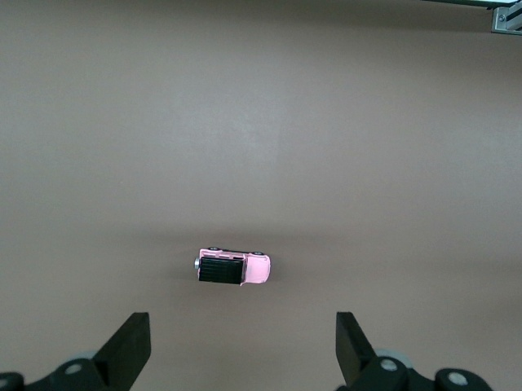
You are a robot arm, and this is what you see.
How wide does the pink jeep toy measure?
1. 0.26 m 2. 0.06 m 3. 0.12 m
Answer:
2
What's the z-distance of the pink jeep toy from the camera?
1. 0.18 m 2. 0.31 m 3. 0.53 m
Answer:
3
Work out how long the pink jeep toy is.
1. 0.23 m 2. 0.13 m
Answer:
2
